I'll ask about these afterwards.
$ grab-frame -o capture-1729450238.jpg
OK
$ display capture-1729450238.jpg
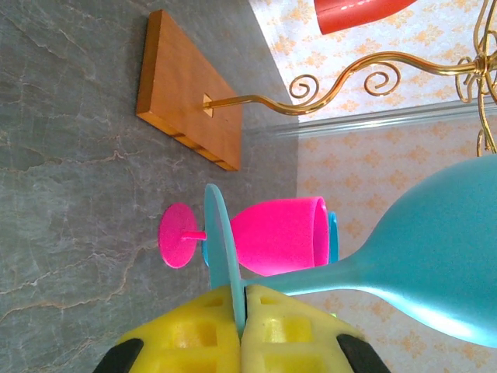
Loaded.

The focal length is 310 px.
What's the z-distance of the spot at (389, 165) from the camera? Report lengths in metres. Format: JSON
{"result_m": 0.899}

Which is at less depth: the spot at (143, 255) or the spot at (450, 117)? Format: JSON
{"result": "spot at (143, 255)"}

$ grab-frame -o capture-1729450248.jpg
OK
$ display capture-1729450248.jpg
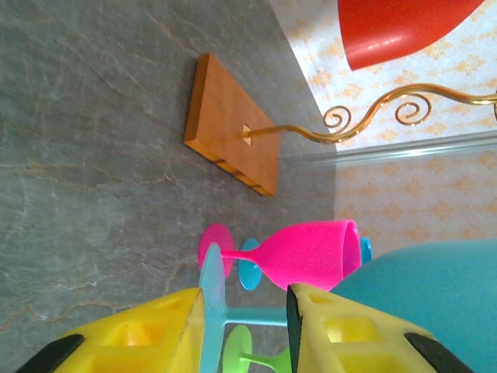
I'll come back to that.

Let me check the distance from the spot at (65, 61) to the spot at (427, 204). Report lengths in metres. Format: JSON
{"result_m": 0.921}

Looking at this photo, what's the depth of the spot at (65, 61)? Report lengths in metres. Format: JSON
{"result_m": 0.234}

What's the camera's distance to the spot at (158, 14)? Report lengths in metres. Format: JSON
{"result_m": 0.325}

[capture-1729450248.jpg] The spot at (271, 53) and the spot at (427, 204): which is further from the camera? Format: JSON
{"result": "spot at (427, 204)"}

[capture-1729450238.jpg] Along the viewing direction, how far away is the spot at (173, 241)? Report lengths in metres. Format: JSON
{"result_m": 0.346}

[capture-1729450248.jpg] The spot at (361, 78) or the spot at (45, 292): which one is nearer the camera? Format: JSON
{"result": "spot at (45, 292)"}

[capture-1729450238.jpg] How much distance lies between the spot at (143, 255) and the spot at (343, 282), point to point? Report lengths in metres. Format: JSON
{"result_m": 0.240}

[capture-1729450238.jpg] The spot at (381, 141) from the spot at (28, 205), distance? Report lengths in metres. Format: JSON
{"result_m": 0.936}

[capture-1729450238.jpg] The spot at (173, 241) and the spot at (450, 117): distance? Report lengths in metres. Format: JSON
{"result_m": 0.895}

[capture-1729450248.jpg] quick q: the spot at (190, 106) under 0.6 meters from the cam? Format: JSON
{"result": true}

